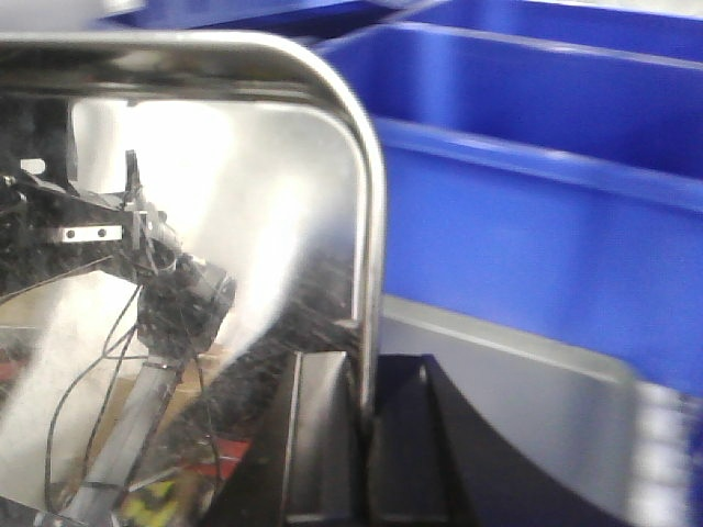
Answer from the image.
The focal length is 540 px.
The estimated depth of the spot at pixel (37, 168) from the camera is 19.8 cm.
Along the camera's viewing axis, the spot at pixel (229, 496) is 7.8 cm out.
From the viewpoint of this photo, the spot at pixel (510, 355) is 43.0 cm away.
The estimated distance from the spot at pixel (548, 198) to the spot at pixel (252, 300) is 29.4 cm.
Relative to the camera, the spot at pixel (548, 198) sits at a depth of 38.6 cm.
